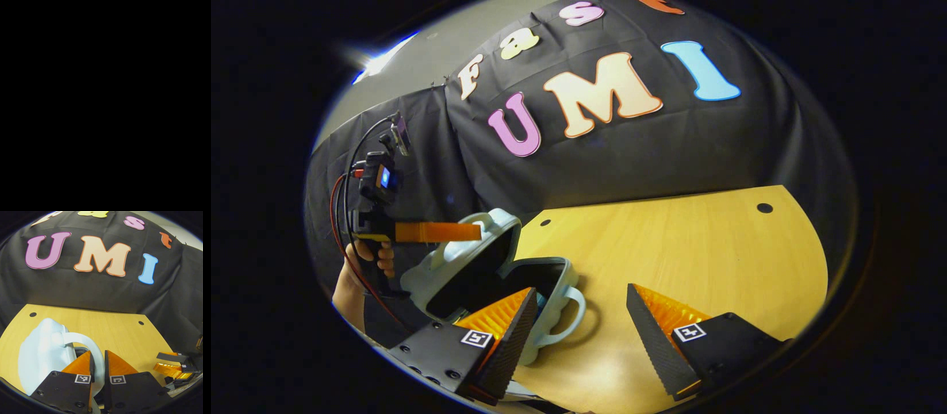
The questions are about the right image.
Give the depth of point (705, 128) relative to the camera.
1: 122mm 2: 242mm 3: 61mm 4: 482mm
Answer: 4: 482mm
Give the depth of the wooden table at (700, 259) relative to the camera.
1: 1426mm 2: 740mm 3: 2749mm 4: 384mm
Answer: 4: 384mm
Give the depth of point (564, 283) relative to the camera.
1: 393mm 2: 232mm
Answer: 1: 393mm
